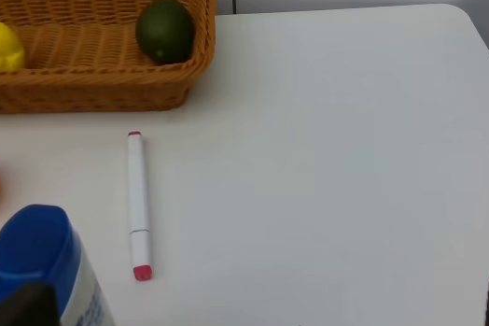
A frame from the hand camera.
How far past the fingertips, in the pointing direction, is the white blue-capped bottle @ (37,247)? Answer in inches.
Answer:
4.8 in
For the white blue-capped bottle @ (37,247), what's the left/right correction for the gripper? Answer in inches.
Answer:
left: 3.8 in
